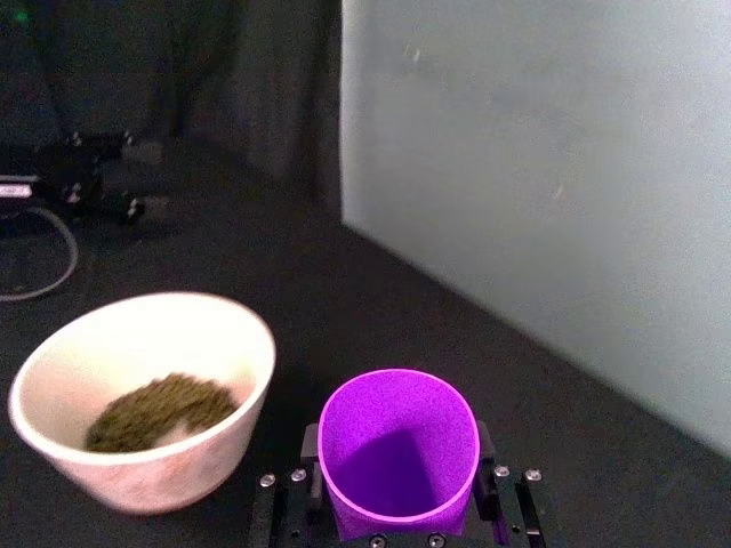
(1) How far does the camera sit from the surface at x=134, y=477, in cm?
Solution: 21.0 centimeters
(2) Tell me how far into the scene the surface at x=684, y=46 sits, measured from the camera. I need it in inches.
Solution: 20.1 inches
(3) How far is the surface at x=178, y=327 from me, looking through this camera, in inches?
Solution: 12.2 inches
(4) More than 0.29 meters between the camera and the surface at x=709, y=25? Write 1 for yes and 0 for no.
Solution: 1
